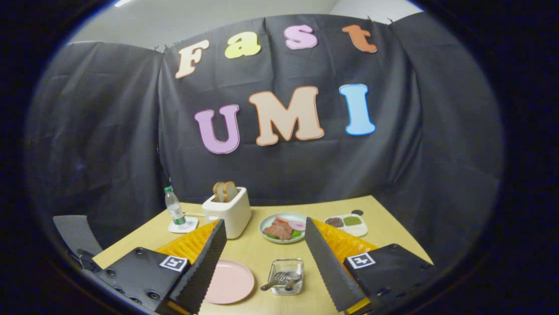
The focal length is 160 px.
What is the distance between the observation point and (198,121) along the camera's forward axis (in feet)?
2.844

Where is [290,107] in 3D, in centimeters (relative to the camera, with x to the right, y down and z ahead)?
(5.8, -29.4, 80.2)

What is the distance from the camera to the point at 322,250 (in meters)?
0.095

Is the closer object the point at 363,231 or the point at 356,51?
the point at 363,231

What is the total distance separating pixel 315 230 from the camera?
0.120m

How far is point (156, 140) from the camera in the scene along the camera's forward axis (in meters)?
0.893

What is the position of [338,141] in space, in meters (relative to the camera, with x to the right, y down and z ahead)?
(0.305, -0.096, 0.808)

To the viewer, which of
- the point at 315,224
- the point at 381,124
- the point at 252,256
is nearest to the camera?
the point at 315,224

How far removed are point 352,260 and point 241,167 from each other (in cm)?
86.8

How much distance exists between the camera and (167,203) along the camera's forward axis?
1.751ft

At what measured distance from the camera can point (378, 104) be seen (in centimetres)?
72.7

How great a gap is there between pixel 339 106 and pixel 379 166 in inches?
16.56

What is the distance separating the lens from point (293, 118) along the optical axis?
81.2 centimetres

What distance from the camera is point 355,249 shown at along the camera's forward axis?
0.086m

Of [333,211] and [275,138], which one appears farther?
[275,138]

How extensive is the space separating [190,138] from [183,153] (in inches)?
5.03

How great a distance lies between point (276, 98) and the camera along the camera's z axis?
0.800 meters

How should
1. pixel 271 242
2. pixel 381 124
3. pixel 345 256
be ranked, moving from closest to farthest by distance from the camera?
pixel 345 256, pixel 271 242, pixel 381 124

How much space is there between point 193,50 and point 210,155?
863 millimetres

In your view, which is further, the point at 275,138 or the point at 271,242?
the point at 275,138

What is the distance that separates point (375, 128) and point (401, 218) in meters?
0.628

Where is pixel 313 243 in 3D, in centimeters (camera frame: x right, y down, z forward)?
(3.0, 8.2, 11.9)

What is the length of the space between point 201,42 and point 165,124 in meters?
0.706
